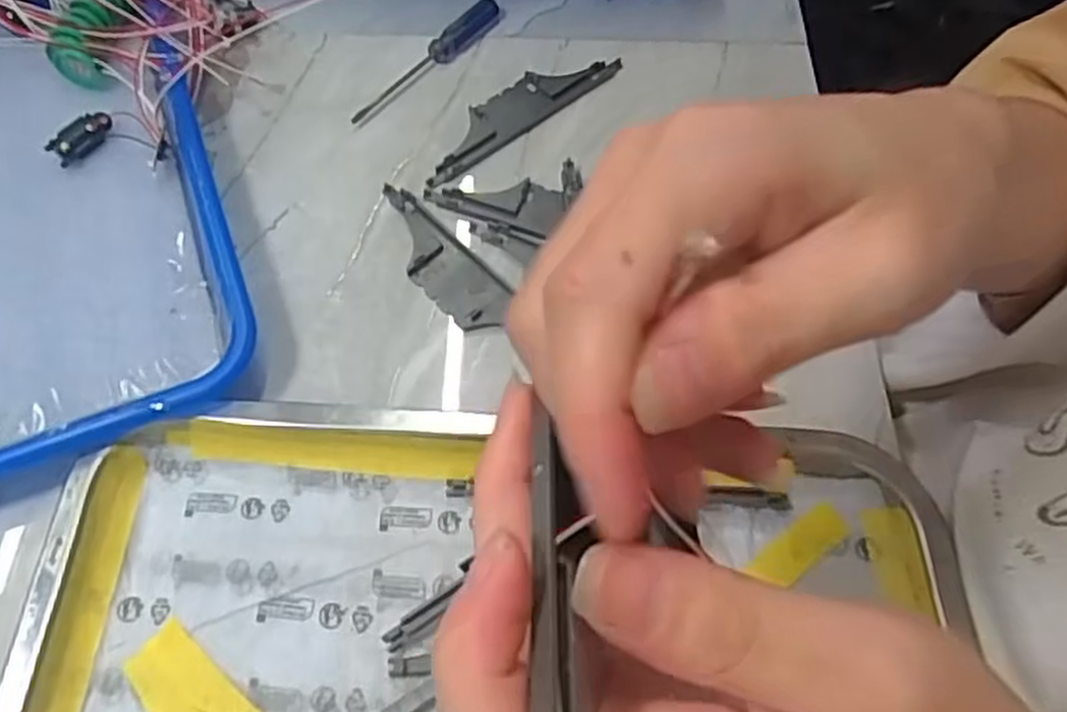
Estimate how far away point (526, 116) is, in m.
0.446
